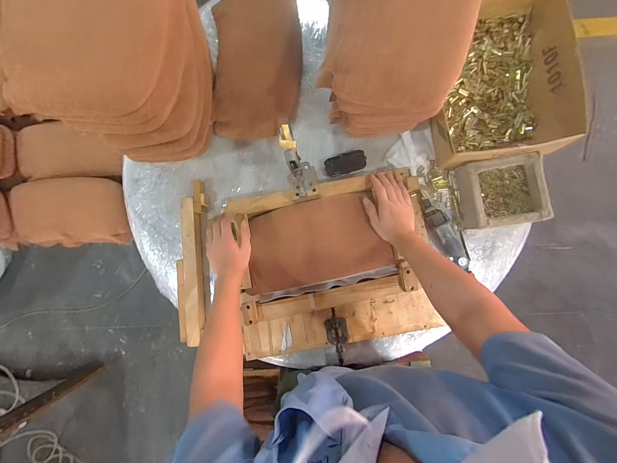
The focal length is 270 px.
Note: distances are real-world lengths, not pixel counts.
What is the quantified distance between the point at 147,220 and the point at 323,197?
0.536 m

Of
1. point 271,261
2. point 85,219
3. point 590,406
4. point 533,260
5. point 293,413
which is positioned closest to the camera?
point 590,406

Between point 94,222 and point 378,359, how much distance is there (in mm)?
1193

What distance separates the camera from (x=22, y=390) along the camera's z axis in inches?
72.43

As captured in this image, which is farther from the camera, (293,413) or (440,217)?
(440,217)

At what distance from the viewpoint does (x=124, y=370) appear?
1.707 m

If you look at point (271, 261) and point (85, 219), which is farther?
point (85, 219)

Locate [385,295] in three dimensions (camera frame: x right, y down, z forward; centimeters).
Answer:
(19.6, 16.3, 69.1)

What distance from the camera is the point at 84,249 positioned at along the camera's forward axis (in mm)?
1696

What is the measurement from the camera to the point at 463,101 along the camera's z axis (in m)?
0.715

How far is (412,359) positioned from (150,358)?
1.546 m

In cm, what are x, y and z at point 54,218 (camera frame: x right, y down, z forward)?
(-98.8, -5.0, 106.0)

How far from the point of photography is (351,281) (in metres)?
0.705

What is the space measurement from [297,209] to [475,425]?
0.518m

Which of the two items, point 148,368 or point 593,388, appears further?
point 148,368

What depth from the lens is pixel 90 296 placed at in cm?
172.9

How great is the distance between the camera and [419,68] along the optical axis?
42.5 centimetres

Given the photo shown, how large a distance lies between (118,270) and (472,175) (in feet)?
6.233

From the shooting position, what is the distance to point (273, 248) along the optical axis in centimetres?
69.5

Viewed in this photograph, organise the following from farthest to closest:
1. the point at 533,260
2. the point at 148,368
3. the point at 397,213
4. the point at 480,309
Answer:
the point at 148,368 > the point at 533,260 > the point at 397,213 > the point at 480,309

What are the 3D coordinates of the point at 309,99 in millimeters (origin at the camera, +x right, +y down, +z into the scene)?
(3, -387, 795)

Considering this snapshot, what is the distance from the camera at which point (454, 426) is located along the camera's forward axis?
25.9 centimetres

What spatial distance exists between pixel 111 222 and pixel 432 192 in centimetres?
122.2
